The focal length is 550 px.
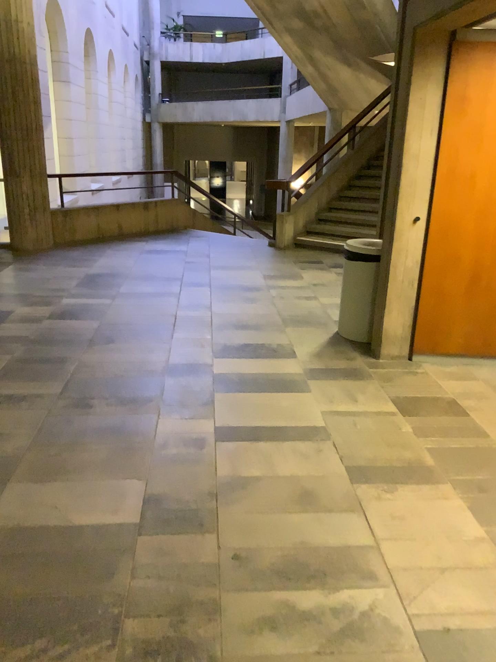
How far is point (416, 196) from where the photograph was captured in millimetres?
3537

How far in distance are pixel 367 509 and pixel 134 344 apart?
226 cm

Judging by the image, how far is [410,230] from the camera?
11.9ft

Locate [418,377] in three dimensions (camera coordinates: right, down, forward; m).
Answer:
(1.13, 0.35, 3.62)

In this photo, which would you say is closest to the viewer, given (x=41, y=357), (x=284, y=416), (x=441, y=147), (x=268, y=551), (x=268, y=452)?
(x=268, y=551)

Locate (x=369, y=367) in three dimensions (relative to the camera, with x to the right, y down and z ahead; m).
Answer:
(0.84, 0.30, 3.76)

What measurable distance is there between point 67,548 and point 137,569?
0.29 metres

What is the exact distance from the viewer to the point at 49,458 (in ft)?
8.50

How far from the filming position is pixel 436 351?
3.87m

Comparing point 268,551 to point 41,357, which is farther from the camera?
point 41,357

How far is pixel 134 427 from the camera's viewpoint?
288 cm

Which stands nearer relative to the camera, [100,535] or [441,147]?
[100,535]

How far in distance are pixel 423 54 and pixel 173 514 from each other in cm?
293

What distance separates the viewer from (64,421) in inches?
115

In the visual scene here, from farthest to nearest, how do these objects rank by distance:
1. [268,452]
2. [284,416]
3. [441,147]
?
1. [441,147]
2. [284,416]
3. [268,452]

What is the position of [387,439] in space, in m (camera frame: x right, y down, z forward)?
(0.72, 0.60, 2.84)

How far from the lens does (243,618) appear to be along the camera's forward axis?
5.72 ft

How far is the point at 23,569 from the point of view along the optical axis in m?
1.91

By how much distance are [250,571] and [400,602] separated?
0.51m

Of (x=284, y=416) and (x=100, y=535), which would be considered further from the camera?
(x=284, y=416)

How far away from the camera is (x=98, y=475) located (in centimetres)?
245

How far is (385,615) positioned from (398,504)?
618 millimetres

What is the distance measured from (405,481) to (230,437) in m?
0.87
